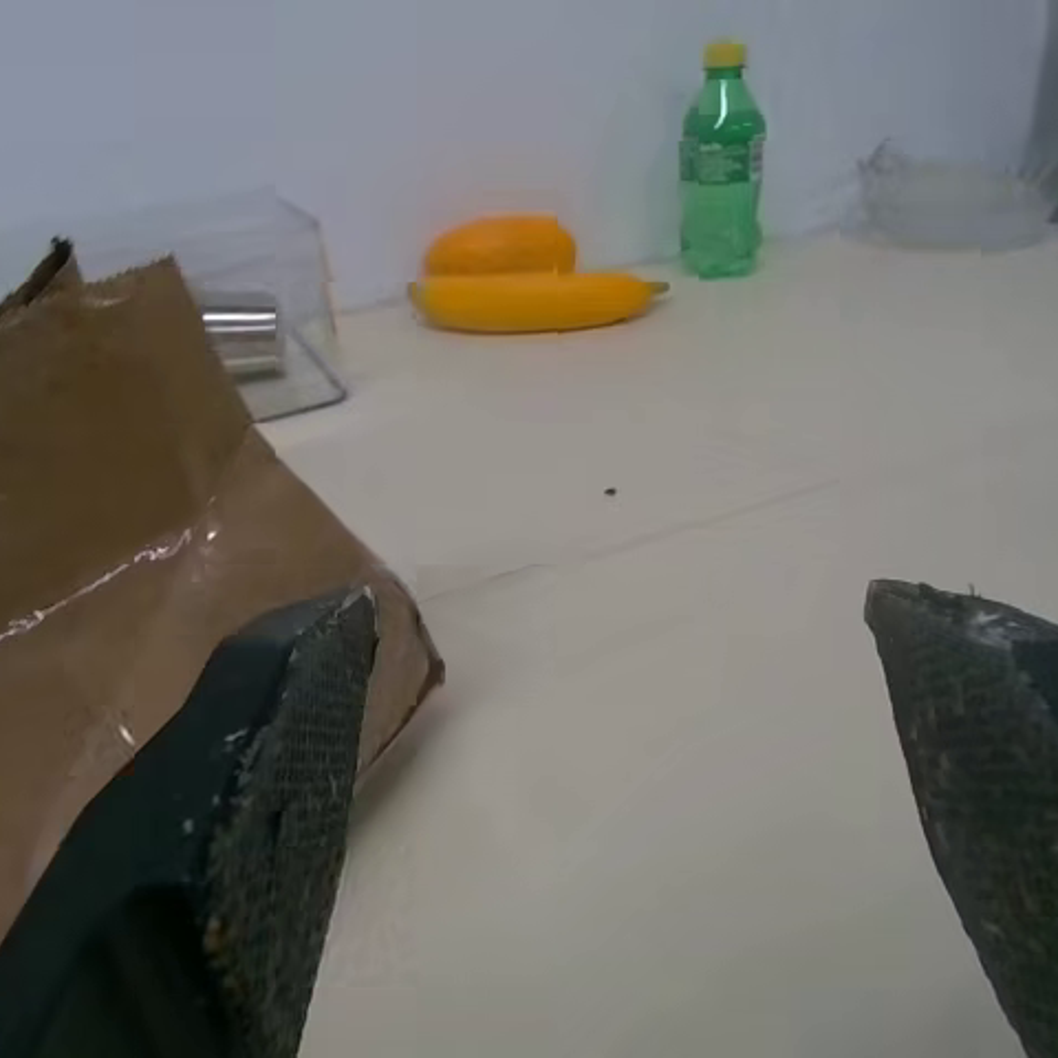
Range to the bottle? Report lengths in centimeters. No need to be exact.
The z-distance from the camera to the bottle is 62 cm.
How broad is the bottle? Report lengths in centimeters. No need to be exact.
Width-wise, the bottle comes in at 6 cm.
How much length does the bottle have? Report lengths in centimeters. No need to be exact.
Measured end to end, the bottle is approximately 16 cm.
